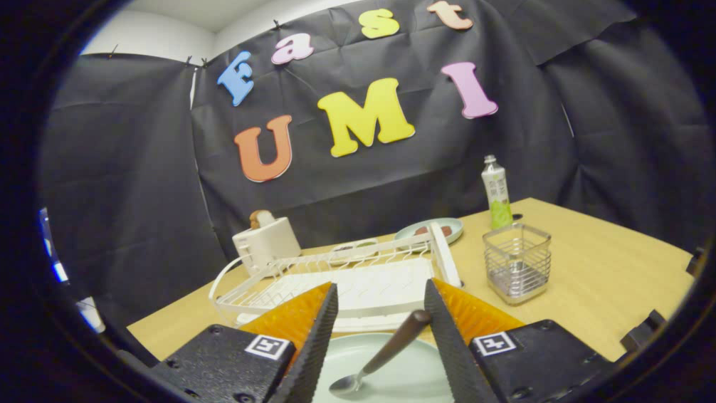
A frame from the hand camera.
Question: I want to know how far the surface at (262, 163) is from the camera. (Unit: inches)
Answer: Approximately 38 in.

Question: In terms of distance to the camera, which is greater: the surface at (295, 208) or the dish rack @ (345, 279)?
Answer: My answer is the surface at (295, 208).

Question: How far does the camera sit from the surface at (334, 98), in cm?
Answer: 88 cm, roughly.

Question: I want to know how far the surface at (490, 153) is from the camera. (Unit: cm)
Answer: Roughly 78 cm.

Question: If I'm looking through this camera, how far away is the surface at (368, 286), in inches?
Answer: Depth: 17 in.

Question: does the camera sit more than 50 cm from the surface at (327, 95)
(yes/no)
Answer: Yes.

